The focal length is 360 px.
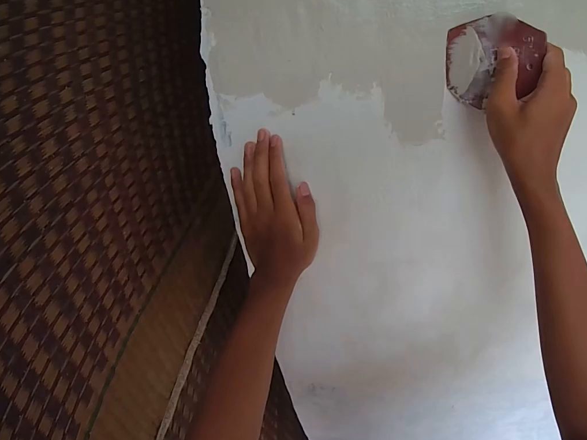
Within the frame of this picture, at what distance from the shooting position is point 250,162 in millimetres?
384

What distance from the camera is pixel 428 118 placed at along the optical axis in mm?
333

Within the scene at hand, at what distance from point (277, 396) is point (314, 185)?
2.094ft

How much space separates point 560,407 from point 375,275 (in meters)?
0.27

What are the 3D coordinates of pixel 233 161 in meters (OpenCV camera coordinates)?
(-0.070, -0.067, 0.398)

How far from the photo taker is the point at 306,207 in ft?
1.29

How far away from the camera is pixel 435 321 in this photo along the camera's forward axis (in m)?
0.45

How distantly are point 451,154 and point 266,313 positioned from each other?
0.867 feet

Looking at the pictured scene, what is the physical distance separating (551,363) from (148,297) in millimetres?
436

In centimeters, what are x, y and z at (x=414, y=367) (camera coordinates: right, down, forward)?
(18.6, 23.5, 50.3)

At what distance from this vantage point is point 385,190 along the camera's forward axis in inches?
14.98

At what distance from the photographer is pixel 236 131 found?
382 millimetres

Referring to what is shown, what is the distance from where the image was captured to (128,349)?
1.116ft

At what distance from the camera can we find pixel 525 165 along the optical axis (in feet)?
0.78

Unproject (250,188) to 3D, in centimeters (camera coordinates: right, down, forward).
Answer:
(-4.8, -3.5, 39.0)

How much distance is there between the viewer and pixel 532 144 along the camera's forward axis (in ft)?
0.76
